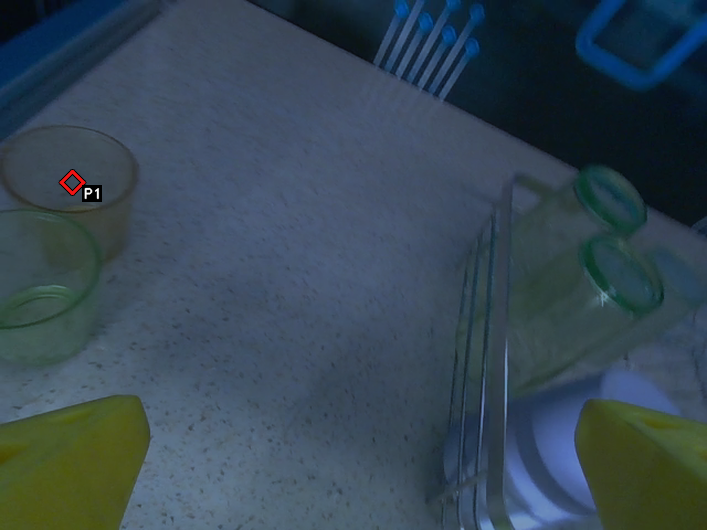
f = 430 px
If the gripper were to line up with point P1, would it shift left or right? left
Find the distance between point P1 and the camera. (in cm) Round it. 31
